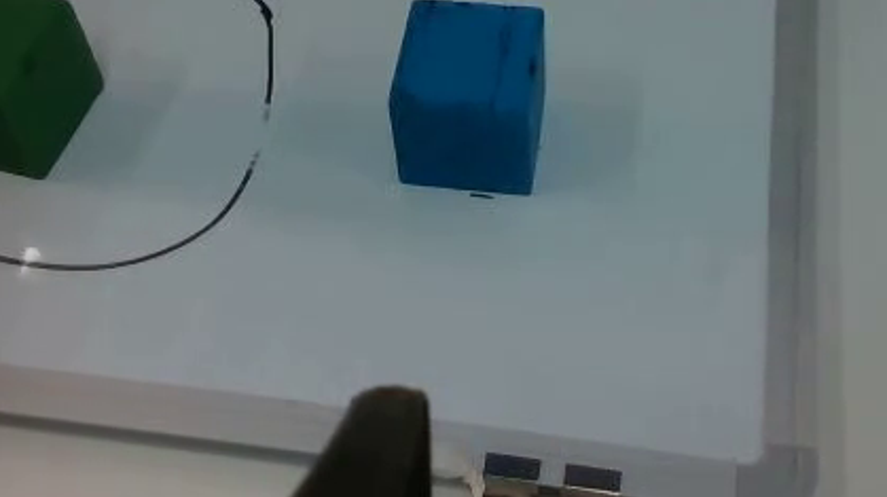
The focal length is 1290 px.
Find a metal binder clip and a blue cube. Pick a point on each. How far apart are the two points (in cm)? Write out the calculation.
Metal binder clip: at (587, 491), depth ~ 39.2 cm
Blue cube: at (466, 100), depth ~ 43.5 cm
Gap in the image plane ~ 12.5 cm
Depth gap = 43.5 - 39.2 = 4.3 cm
Distance = sqrt(gap in the image plane**2 + depth gap**2) = sqrt(12.5**2 + 4.3**2) = 13.2 cm
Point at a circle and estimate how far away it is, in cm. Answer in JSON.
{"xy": [155, 168], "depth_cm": 48.6}
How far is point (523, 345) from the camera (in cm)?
43.0
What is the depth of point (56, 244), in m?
0.47
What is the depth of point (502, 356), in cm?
42.8
